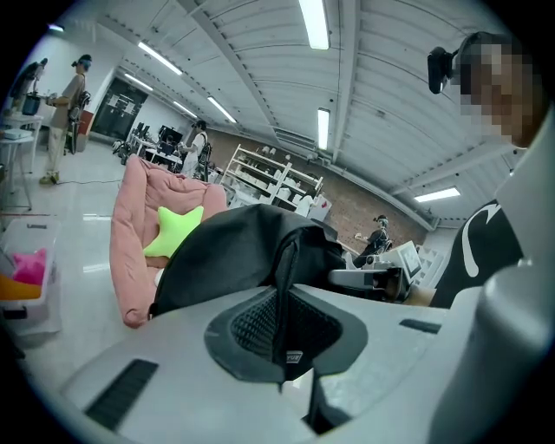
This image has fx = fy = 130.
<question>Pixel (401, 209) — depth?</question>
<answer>3.12 m</answer>
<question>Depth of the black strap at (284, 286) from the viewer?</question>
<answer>0.10 m</answer>
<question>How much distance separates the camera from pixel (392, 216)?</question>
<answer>3.33 m</answer>
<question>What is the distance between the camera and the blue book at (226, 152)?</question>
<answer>no blue book in this image</answer>
